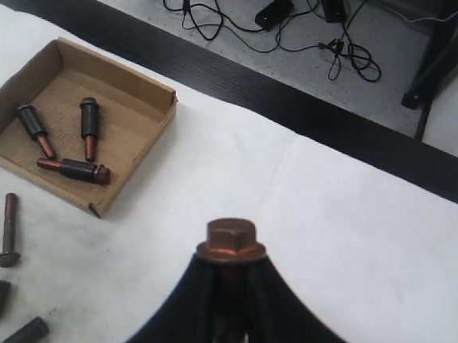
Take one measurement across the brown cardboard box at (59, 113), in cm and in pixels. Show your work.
Physical span: about 16.5 cm
Opposite edges: (4, 84), (144, 158)
Span in the image = sqrt((144 - 4)^2 + (158 - 84)^2) = 158 px
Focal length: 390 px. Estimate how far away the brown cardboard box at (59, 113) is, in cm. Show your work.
Distance = focal length * physical span / span in the image = 390 * 16.5 / 158 = 40.7 cm
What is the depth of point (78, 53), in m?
0.44
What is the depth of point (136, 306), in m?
0.36
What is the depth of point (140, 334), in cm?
7.3
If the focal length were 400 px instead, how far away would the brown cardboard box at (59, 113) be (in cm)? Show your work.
Distance = focal length * physical span / span in the image = 400 * 16.5 / 158 = 41.8 cm
